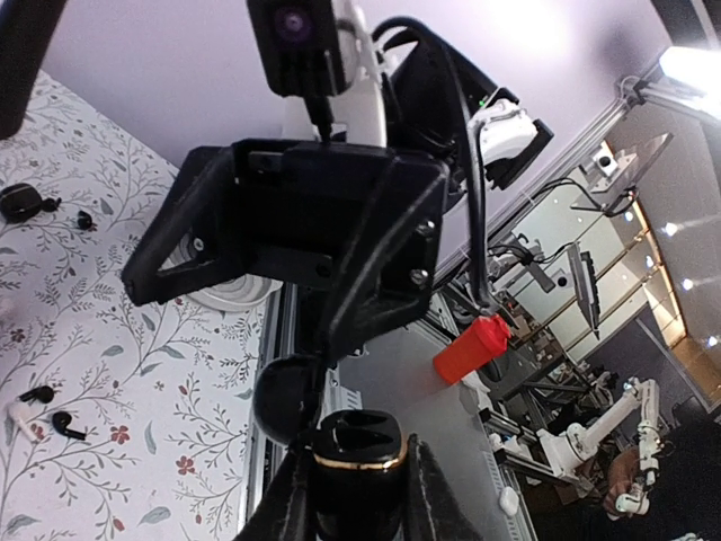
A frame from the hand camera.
Operator: What depth would a depth sensor at the camera report for pixel (142, 158)?
Robot: Seen from the camera, pixel (142, 158) lies at a depth of 549 millimetres.
Operator: Is the distance from the camera to pixel (373, 355) greater than the distance to pixel (29, 336)? Return a boolean.
Robot: true
Operator: Under 1000 millimetres from the camera, pixel (666, 178)? Return a boolean.
Robot: false
